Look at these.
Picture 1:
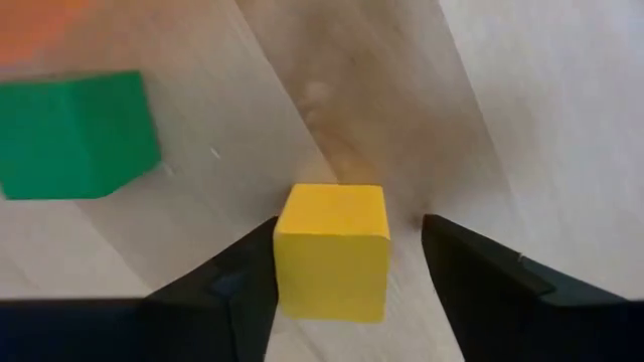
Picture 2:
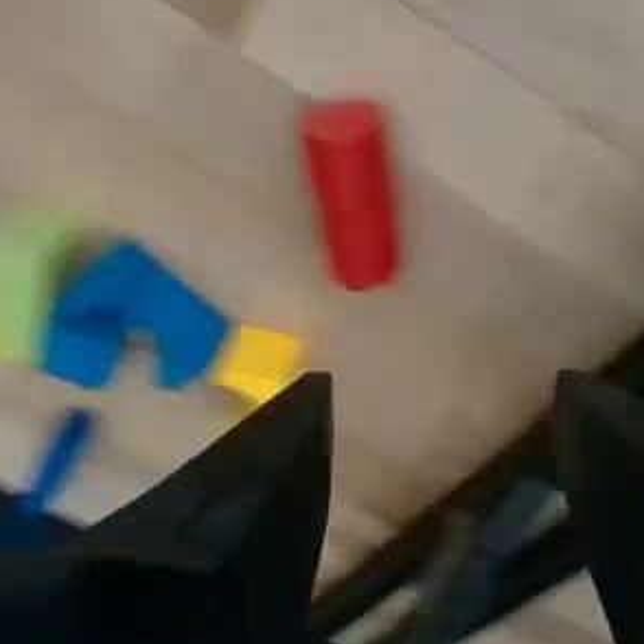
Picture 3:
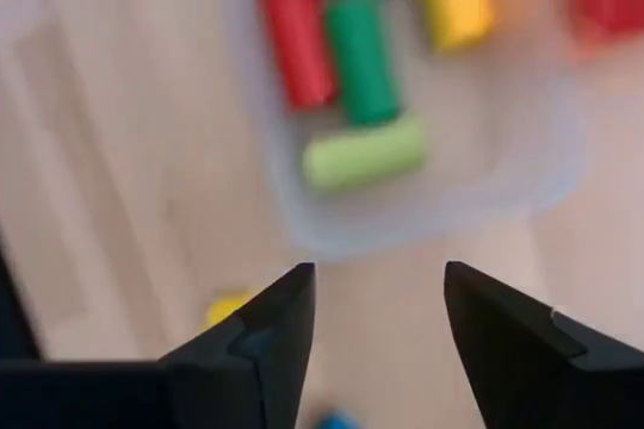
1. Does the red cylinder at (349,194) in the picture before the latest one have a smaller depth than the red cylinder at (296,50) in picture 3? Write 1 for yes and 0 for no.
0
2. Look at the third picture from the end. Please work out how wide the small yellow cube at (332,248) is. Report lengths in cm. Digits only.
3.0
